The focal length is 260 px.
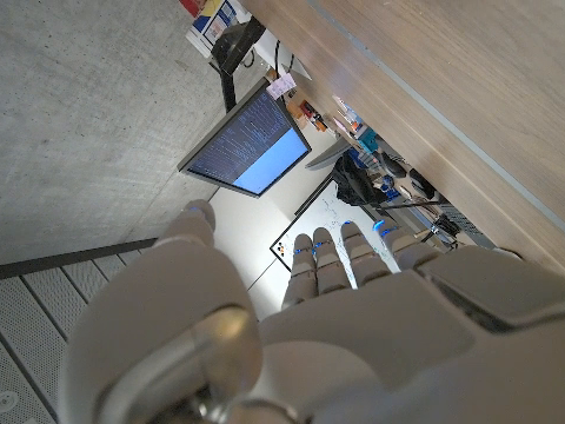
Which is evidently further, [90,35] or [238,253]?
[238,253]

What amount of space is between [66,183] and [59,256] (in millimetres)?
552

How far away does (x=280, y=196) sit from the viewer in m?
2.439

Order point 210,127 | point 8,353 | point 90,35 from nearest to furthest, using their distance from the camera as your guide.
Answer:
point 90,35, point 8,353, point 210,127

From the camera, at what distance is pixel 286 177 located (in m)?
2.434

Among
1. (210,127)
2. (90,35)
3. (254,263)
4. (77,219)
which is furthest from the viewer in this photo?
(254,263)

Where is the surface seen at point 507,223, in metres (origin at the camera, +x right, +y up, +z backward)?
(0.368, -0.018, -0.429)

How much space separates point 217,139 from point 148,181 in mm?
1146

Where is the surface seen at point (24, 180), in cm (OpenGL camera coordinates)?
(-110.9, 12.1, -111.6)

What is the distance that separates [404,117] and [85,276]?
74.17 inches

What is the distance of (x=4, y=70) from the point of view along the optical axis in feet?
2.766

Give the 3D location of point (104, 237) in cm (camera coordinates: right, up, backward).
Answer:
(-121.9, -16.2, -176.4)

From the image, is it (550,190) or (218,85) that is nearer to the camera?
(550,190)

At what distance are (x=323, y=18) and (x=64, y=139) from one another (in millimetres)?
1242

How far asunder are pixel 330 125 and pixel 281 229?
1.239 m

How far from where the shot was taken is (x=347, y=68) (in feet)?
1.544

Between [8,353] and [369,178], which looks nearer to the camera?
[8,353]

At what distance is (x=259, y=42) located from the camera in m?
1.146

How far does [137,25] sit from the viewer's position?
3.474 ft

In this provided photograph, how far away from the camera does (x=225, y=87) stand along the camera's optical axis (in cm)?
97.9

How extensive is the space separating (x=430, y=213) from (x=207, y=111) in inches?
54.72

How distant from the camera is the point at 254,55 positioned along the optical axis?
155.0 centimetres

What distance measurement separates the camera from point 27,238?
1.315 m
